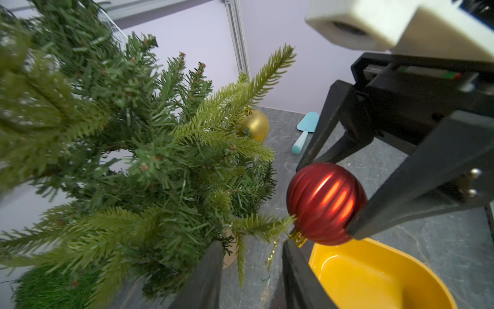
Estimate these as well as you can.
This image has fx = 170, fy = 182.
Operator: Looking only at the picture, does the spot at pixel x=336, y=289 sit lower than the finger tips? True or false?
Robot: true
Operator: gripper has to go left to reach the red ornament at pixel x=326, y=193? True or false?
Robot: false
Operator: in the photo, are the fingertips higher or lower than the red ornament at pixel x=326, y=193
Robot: lower
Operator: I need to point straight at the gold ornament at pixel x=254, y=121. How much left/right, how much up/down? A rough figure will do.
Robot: right by 1 cm and up by 1 cm
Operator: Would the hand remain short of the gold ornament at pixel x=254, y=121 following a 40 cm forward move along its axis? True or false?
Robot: false
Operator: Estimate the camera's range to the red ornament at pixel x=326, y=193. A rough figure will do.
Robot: 10 cm
